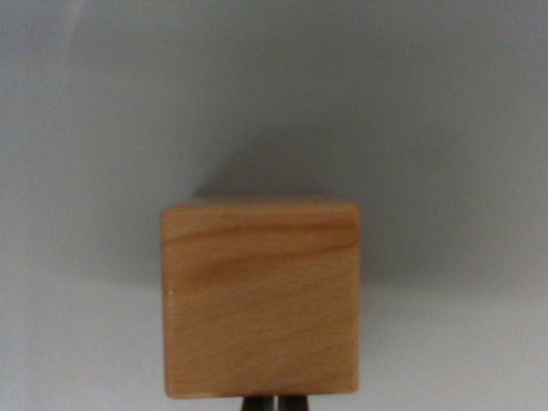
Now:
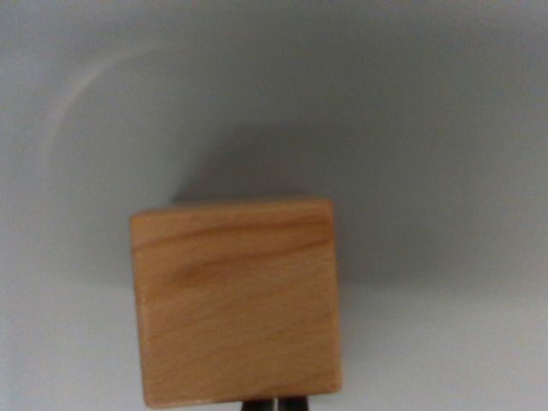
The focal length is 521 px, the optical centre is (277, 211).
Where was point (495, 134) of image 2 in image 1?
[515, 30]
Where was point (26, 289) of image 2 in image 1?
[44, 187]
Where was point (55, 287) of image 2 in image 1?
[73, 184]
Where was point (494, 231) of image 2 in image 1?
[514, 130]
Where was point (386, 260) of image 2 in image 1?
[405, 160]
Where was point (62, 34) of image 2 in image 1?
out of view
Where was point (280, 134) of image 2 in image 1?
[298, 29]
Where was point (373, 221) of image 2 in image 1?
[392, 120]
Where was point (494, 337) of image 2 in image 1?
[513, 239]
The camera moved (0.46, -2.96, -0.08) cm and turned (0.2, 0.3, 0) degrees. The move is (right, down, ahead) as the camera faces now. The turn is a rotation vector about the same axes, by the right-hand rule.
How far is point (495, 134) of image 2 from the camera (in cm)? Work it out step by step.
Match in image 1: (515, 30)
Lens distortion: small
Without the rotation = (515, 30) rotated by (-0.2, -0.3, 0) degrees = (511, 32)
Shift in y = 32 - 134 = -102 px
Pixels from centre = 32 - 211 = -179 px
Depth = (focal length * move down - pixels from centre * move ahead) / shift = (521 * (-2.96) - (-179) * (-0.08)) / (-102) = (-1542.16 - 14.32) / (-102) = -1556.48 / (-102) = 15.3 cm
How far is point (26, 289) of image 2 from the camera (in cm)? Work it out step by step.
Match in image 1: (44, 187)
Lens distortion: small
Without the rotation = (44, 187) rotated by (-0.2, -0.3, 0) degrees = (41, 189)
Shift in y = 189 - 289 = -100 px
Pixels from centre = 189 - 211 = -22 px
Depth = (focal length * move down - pixels from centre * move ahead) / shift = (521 * (-2.96) - (-22) * (-0.08)) / (-100) = (-1542.16 - 1.76) / (-100) = -1543.92 / (-100) = 15.4 cm
